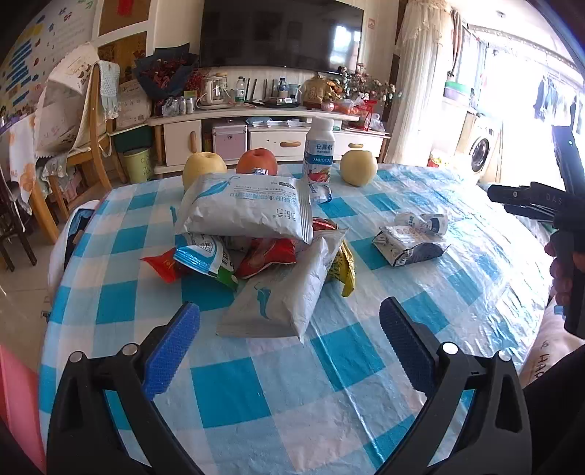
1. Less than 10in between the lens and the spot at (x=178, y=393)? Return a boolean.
True
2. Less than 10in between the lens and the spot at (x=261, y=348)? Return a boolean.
True
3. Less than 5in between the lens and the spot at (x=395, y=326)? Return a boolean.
True
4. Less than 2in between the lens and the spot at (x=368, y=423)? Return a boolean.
False
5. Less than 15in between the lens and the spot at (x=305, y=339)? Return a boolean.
True
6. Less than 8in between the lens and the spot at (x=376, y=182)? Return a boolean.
False
